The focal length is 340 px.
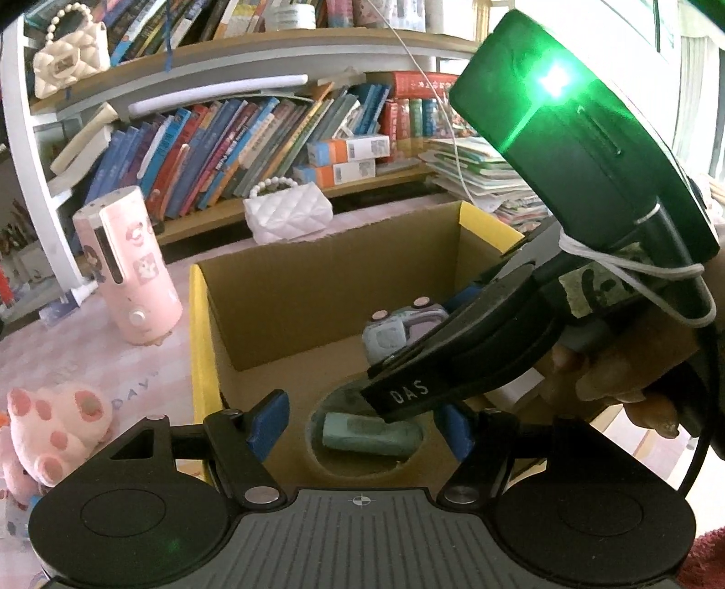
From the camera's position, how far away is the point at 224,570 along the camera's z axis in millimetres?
36

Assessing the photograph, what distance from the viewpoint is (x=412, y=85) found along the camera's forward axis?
63.4 centimetres

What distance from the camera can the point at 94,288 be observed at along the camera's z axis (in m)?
0.42

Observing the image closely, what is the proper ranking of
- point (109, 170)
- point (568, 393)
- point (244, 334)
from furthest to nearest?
point (109, 170), point (244, 334), point (568, 393)

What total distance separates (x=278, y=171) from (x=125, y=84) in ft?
1.12

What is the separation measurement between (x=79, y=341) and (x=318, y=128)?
0.53 meters

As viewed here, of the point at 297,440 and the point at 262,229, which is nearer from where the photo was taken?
the point at 297,440

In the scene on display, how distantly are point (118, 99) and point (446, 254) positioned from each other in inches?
23.29

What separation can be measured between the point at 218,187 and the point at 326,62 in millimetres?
355

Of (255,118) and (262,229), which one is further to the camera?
(255,118)

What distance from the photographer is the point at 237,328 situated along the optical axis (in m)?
0.27

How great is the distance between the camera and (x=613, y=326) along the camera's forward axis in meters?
0.08

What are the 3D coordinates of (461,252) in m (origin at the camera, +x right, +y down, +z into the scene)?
(0.094, -0.041, 0.314)

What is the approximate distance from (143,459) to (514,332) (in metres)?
0.10

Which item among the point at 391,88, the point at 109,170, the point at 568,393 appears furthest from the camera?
the point at 391,88

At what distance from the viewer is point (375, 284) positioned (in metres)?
0.30

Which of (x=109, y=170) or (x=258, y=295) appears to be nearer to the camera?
(x=258, y=295)

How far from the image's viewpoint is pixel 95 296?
1.378 feet

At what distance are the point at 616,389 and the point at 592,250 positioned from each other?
0.05m

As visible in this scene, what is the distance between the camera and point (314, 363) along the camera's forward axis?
0.30m

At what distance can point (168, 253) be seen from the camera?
50.4cm

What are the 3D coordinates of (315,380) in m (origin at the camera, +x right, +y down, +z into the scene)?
(-0.040, 0.074, 0.287)

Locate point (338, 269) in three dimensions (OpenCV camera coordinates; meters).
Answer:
(-0.020, -0.020, 0.279)
